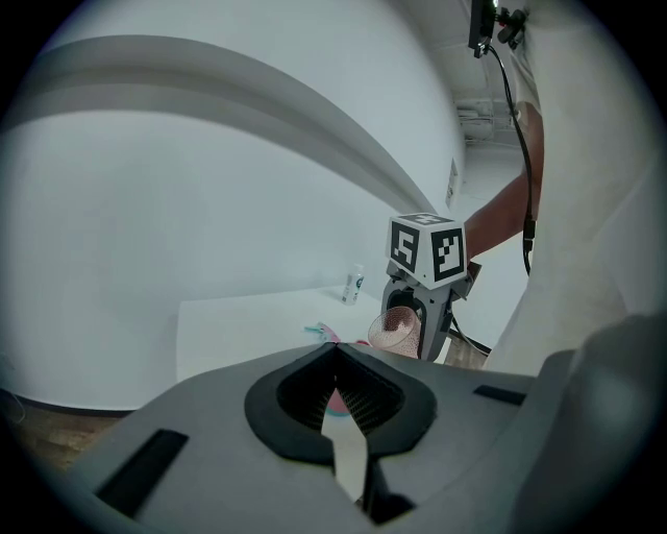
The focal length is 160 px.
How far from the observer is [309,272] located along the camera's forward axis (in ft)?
2.48

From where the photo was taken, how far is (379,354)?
0.292 ft

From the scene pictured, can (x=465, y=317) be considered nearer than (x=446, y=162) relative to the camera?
No

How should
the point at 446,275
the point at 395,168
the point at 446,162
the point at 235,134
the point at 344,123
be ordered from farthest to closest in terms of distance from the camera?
the point at 446,162 → the point at 395,168 → the point at 344,123 → the point at 235,134 → the point at 446,275

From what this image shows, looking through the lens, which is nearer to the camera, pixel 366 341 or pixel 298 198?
pixel 366 341

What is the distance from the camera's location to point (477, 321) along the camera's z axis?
5.896 feet

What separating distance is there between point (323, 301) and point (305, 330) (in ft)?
0.70

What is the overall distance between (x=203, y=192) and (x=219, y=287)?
13.01 inches

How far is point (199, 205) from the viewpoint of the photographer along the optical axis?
0.38 metres

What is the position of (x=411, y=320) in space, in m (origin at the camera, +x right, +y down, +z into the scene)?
(0.118, 0.085, 0.225)

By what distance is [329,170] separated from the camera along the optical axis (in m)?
0.66

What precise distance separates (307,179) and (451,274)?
634 mm

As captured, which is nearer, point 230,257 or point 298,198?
point 230,257

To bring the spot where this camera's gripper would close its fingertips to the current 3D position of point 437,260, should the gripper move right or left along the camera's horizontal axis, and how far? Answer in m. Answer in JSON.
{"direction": "right", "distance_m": 0.098}

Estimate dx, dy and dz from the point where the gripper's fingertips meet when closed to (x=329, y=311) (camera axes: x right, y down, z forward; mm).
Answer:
(-30, 119, 479)

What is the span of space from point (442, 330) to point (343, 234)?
28.10 inches

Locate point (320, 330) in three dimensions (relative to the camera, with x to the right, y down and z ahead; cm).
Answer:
(-4.5, 18.9, 44.6)

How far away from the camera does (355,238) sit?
0.91m

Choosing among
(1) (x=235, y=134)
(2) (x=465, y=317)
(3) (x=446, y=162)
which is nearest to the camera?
(1) (x=235, y=134)

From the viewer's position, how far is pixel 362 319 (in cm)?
58.3

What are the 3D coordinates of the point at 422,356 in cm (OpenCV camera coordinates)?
(11.9, 12.3, 18.3)

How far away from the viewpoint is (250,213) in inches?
19.76

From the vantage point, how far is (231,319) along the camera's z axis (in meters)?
0.39

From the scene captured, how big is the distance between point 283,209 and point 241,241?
0.20 meters

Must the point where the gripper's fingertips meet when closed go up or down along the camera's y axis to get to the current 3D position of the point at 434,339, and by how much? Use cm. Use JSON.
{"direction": "down", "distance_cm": 4.1}

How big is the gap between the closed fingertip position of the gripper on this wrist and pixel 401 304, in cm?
17.7

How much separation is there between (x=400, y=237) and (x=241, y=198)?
20.77 inches
